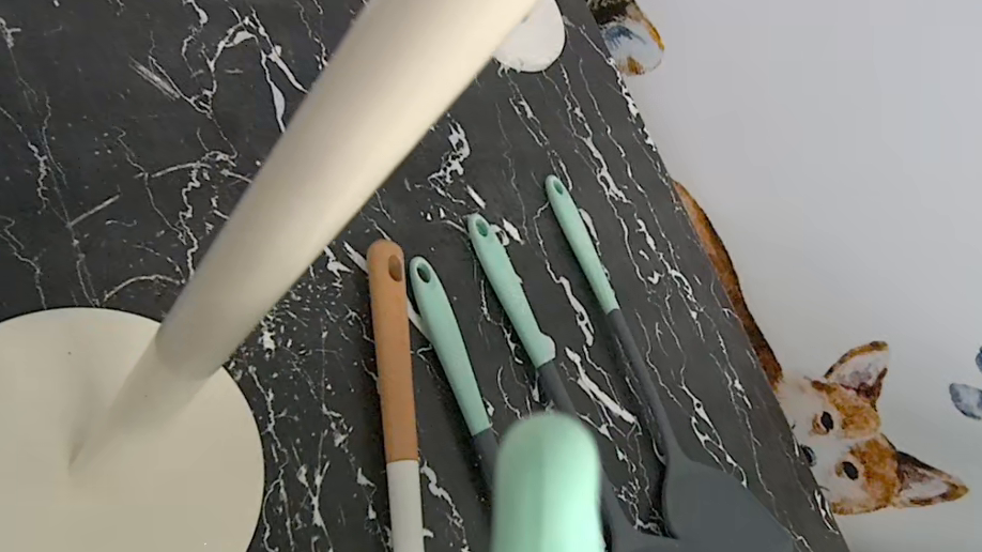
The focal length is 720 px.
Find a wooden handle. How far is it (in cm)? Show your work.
Pixel: (388, 264)
Edges: (384, 239), (401, 460)
Size in pixels = √((401 - 384)² + (460 - 239)²) = 222 px
Physical size ≈ 12.0 cm
Depth = focal length · physical size / size in pixels = 720 · 12.0 / 222 = 38.9 cm
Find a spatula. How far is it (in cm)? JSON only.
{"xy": [717, 519], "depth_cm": 51.3}
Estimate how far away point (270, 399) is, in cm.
35.7
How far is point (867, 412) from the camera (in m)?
0.661
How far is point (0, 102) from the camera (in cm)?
32.5
